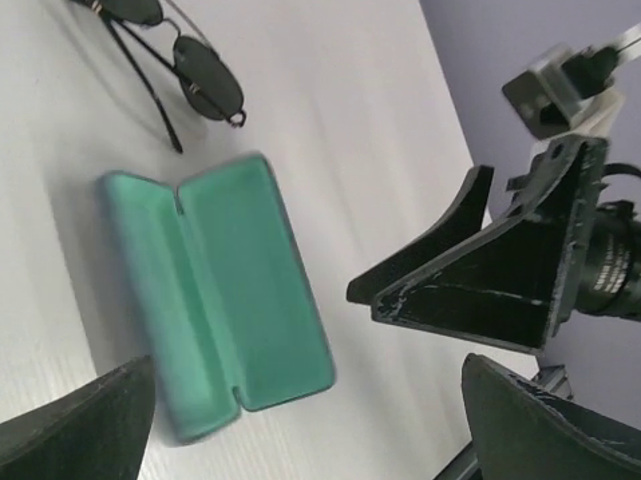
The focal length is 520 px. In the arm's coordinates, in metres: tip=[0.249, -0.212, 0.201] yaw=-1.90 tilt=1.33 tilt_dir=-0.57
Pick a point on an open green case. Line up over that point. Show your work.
Open green case: at (218, 297)
Going straight down, the gripper lands at: (64, 424)
Offset right in the picture ≈ 0.067 m
Offset up in the picture ≈ 0.080 m
Picture right, in the arm's axes = (cos(yaw), sin(yaw)) = (cos(-1.90), sin(-1.90)) = (-0.323, -0.946)
Picture up, in the arm's axes = (-sin(yaw), cos(yaw)) = (0.946, -0.323)
Move = offset right × picture right + offset up × picture up = 0.067 × (-0.323, -0.946) + 0.080 × (0.946, -0.323) = (0.054, -0.089) m
New position = tip + move = (0.249, -0.212) + (0.054, -0.089) = (0.303, -0.301) m
Length of the move = √(0.054² + (-0.089)²) = 0.104 m
Lined up already (within 0.02 m)? 0.104 ≥ 0.02, so no
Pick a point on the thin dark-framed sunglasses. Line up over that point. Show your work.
Thin dark-framed sunglasses: at (208, 78)
Going straight down, the gripper lands at: (64, 424)
Offset right in the picture ≈ 0.045 m
Offset up in the picture ≈ 0.234 m
Picture right, in the arm's axes = (cos(yaw), sin(yaw)) = (cos(-1.90), sin(-1.90)) = (-0.323, -0.946)
Picture up, in the arm's axes = (-sin(yaw), cos(yaw)) = (0.946, -0.323)
Move = offset right × picture right + offset up × picture up = 0.045 × (-0.323, -0.946) + 0.234 × (0.946, -0.323) = (0.207, -0.118) m
New position = tip + move = (0.249, -0.212) + (0.207, -0.118) = (0.456, -0.330) m
Length of the move = √(0.207² + (-0.118)²) = 0.238 m
Lined up already (within 0.02 m)? 0.238 ≥ 0.02, so no
